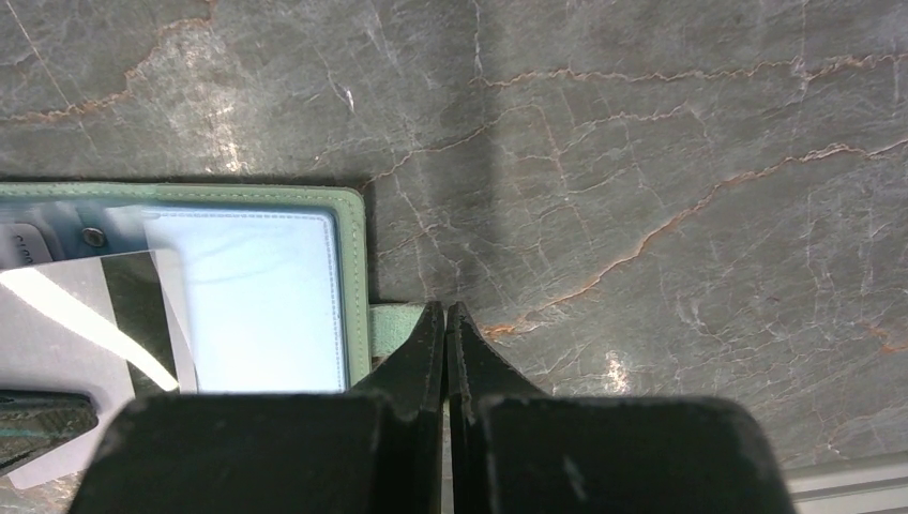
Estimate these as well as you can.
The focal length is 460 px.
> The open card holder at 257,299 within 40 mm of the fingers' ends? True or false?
False.
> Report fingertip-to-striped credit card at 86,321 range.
The gap is 107 mm.
